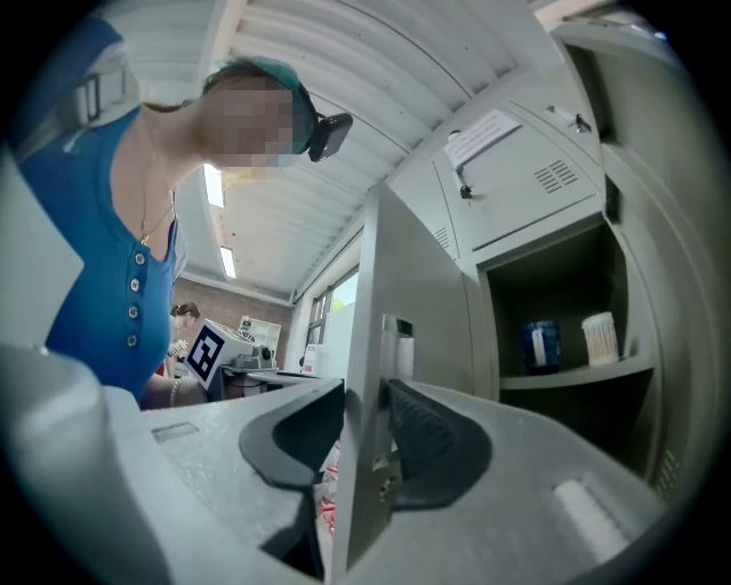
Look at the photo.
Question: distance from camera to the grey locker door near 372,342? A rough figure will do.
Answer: 0.1m

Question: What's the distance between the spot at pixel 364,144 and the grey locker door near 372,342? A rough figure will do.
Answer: 1.9m

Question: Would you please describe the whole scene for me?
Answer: A gripper with dark, curved fingers is positioned around the edge of an open grey metal door, beside a locker compartment holding a couple of containers. A person in a blue buttoned top with a device strapped to their head stands on the left. Another person, a white object with a square marker and a window are visible in the background.

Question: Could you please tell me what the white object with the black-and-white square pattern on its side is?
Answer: It is a white box-like object with a large square marker on its side.

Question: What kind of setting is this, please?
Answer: A room with metal lockers

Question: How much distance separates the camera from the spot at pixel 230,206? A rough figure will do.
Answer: 1.9m

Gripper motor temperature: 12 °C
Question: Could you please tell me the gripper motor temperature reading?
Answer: The gripper motor temperature is 12 °C.

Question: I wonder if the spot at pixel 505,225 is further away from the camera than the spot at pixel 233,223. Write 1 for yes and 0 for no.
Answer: 0

